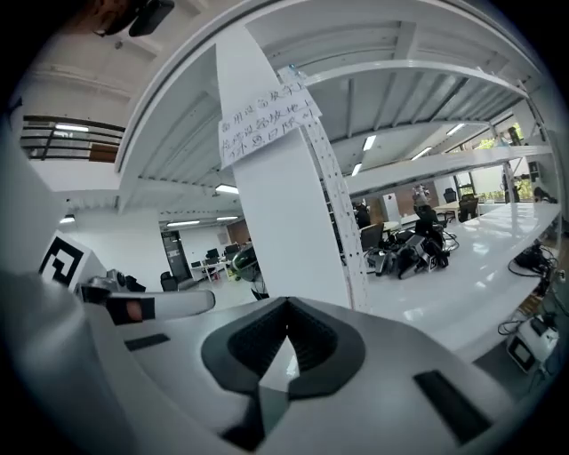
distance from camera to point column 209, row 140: 155.7 cm
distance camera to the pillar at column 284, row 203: 31.6 cm
